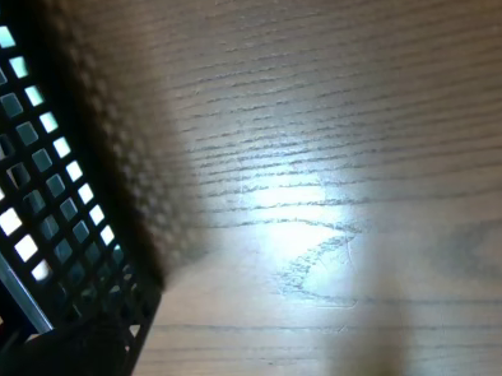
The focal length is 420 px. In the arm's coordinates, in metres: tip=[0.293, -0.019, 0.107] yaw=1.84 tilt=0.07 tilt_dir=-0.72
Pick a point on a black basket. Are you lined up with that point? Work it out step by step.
Black basket: pixel (27, 247)
Where the gripper would land: (329, 154)
Offset right in the image: about -0.114 m
Offset up in the image: about -0.016 m
Image right, in the arm's axes = (cos(yaw), sin(yaw)) = (cos(1.84), sin(1.84)) = (-0.266, 0.964)
Image up, in the arm's axes = (-sin(yaw), cos(yaw)) = (-0.964, -0.266)
Move = offset right * image right + offset up * image up = -0.114 * (-0.266, 0.964) + (-0.016) * (-0.964, -0.266) = (0.046, -0.106) m
New position = tip + move = (0.293, -0.019) + (0.046, -0.106) = (0.339, -0.125) m
Length of the move = sqrt(0.046^2 + (-0.106)^2) = 0.116 m
Lined up (within 0.02 m)? 0.116 >= 0.02, so no
